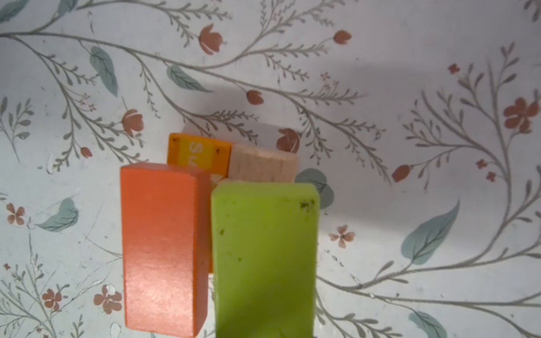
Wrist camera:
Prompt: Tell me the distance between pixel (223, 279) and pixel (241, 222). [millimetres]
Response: 17 mm

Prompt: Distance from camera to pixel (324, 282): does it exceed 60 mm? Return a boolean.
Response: true

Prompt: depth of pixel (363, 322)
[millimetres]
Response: 144 mm

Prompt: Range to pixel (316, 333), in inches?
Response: 6 in

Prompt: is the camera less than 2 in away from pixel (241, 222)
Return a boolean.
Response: false

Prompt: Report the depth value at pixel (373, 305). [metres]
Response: 0.14 m

